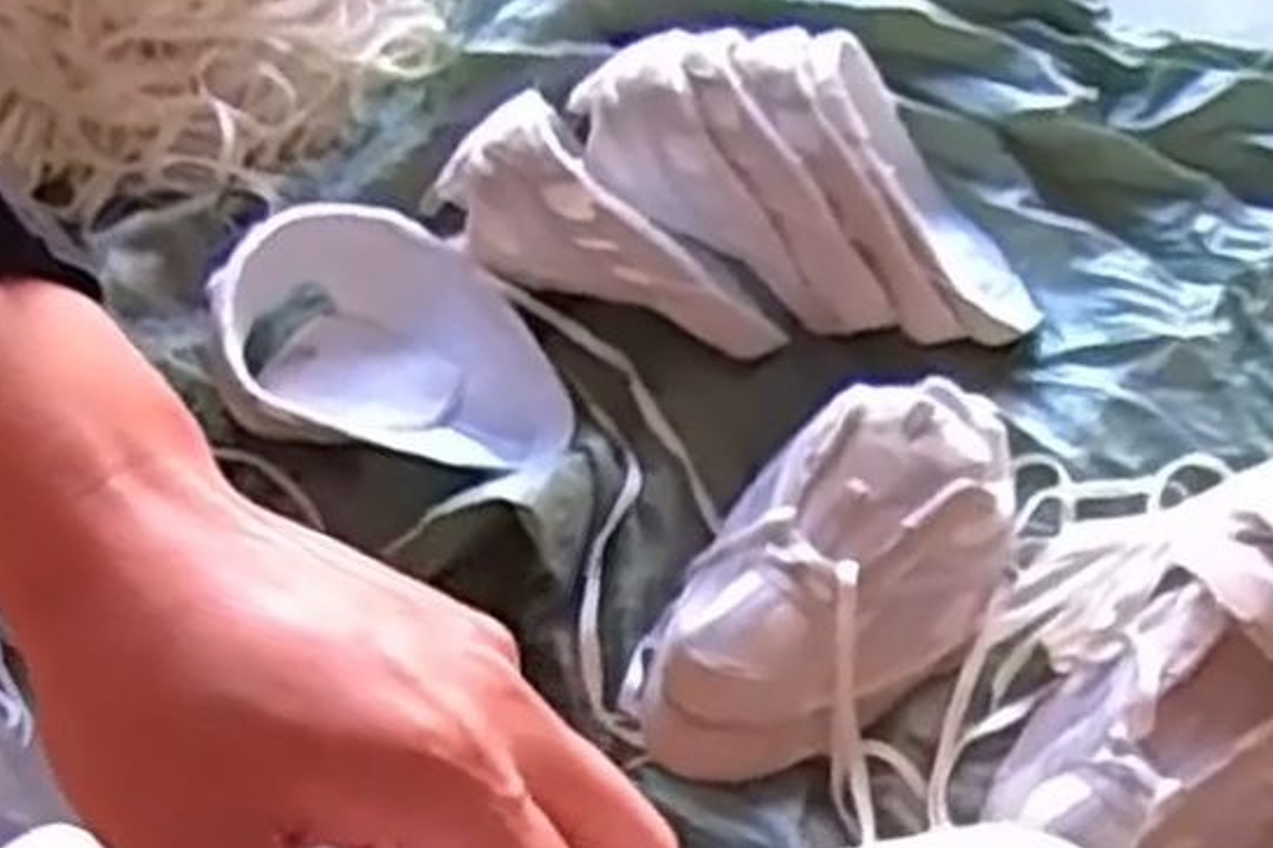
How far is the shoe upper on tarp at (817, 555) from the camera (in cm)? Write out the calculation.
Edge pixels: (651, 763), (998, 416)
Physical size ≈ 26.6 cm
Size in the image = sqrt((998 - 651)^2 + (763 - 416)^2) = 491 px
Focal length ≈ 1760 px
Distance = focal length * physical size / size in the image = 1760 * 26.6 / 491 = 95.3 cm
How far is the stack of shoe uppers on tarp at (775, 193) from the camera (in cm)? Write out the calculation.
Edge pixels: (468, 252), (979, 230)
Physical size ≈ 31.3 cm
Size in the image = sqrt((979 - 468)^2 + (252 - 230)^2) = 511 px
Distance = focal length * physical size / size in the image = 1760 * 31.3 / 511 = 107.8 cm
